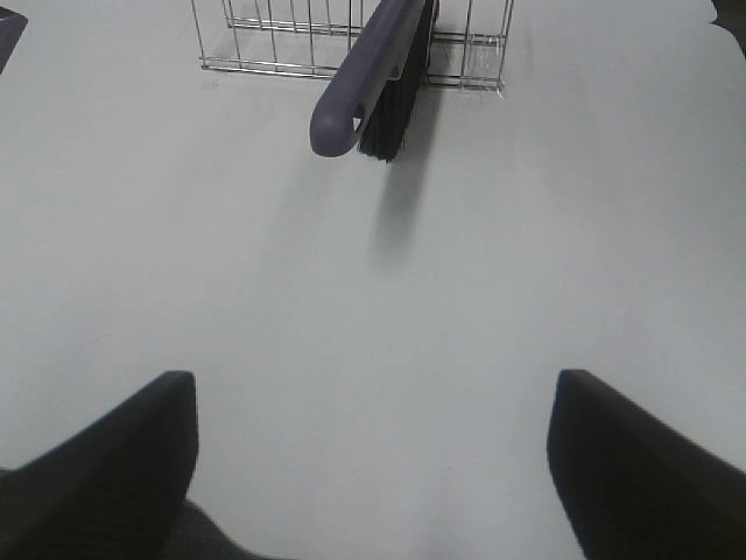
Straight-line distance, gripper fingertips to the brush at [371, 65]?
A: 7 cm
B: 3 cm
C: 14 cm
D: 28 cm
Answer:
D
